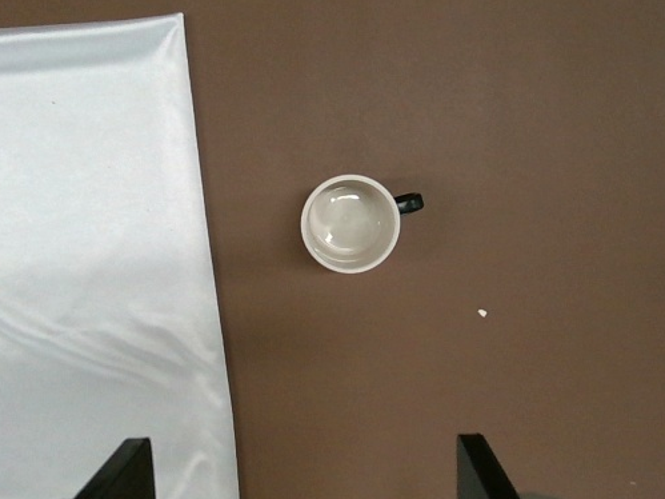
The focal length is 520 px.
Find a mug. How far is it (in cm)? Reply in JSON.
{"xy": [351, 214], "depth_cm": 56.6}
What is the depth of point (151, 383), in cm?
58.6
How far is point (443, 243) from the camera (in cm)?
57.6
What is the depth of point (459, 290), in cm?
58.3
